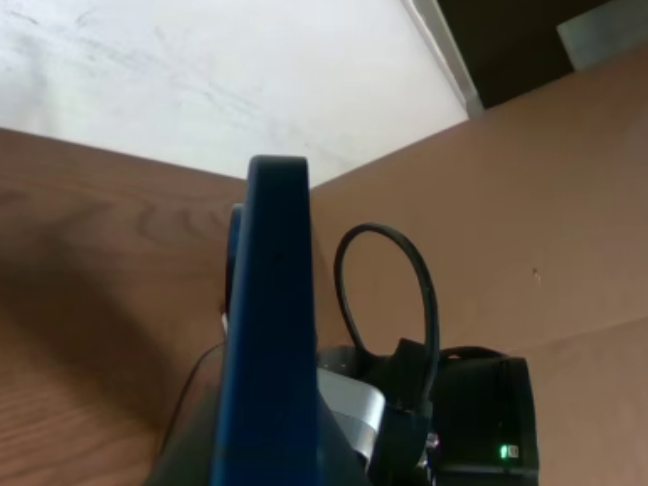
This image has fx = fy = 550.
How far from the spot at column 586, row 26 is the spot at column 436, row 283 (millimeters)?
~497 millimeters.

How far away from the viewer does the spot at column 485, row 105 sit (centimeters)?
~99.4 centimeters.

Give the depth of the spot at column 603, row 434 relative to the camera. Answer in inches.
~36.7 inches.

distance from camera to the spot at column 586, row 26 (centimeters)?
~92.6 centimeters.

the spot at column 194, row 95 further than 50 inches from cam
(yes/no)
No.

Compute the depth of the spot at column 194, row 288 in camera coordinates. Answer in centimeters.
~67.9 centimeters.

